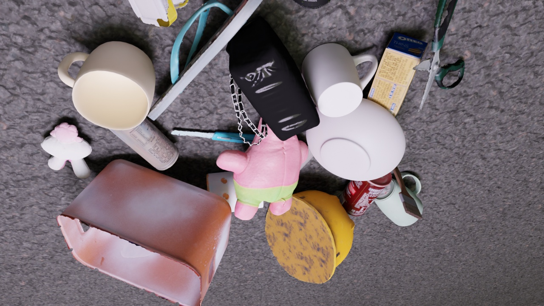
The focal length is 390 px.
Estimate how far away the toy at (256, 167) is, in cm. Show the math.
Edge pixels: (271, 129), (271, 212)
Real size parallel to the image plane ≈ 14.6 cm
Apparent size = 212 − 129 = 83 px
Depth = focal length × real size / apparent size = 390 × 14.6 / 83 = 68.6 cm
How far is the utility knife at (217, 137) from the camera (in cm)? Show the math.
Edge pixels: (171, 132), (253, 139)
Real size parallel to the image plane ≈ 14.9 cm
Apparent size = √((253 − 171)² + (139 − 132)²) = 82 px
Depth = focal length × real size / apparent size = 390 × 14.9 / 82 = 70.9 cm
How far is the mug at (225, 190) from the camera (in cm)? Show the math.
Edge pixels: (232, 172), (232, 212)
Real size parallel to the image plane ≈ 8.0 cm
Apparent size = 212 − 172 = 40 px
Depth = focal length × real size / apparent size = 390 × 8.0 / 40 = 78.0 cm
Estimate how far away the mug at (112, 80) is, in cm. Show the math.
Edge pixels: (59, 77), (155, 77)
Real size parallel to the image plane ≈ 13.1 cm
Apparent size = 155 − 59 = 96 px
Depth = focal length × real size / apparent size = 390 × 13.1 / 96 = 53.2 cm
